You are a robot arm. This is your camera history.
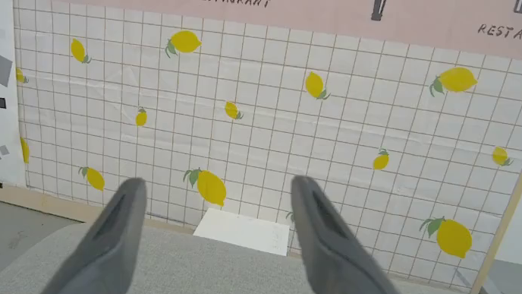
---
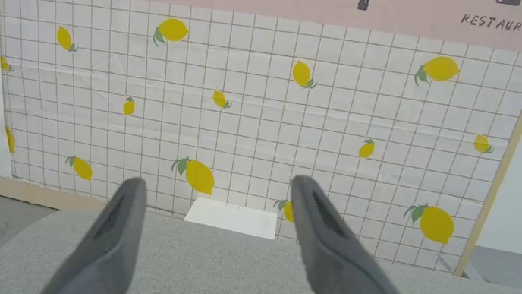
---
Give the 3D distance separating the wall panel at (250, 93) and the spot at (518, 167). 74.8 centimeters.
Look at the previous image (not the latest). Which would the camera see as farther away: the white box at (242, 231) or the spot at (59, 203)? The spot at (59, 203).
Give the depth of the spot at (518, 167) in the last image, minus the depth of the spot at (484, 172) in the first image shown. 18.9 centimeters.
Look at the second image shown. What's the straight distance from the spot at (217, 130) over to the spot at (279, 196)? 23.3 centimeters.
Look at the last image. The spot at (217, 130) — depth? 94.7 centimeters.
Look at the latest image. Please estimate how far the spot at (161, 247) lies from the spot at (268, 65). 57.5 centimeters.
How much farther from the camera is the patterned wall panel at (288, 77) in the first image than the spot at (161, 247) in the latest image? 46.8 centimeters.
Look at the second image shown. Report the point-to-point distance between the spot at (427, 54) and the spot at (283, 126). 33.8 centimeters.
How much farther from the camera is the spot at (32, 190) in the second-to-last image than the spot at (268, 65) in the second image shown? 18.5 centimeters.
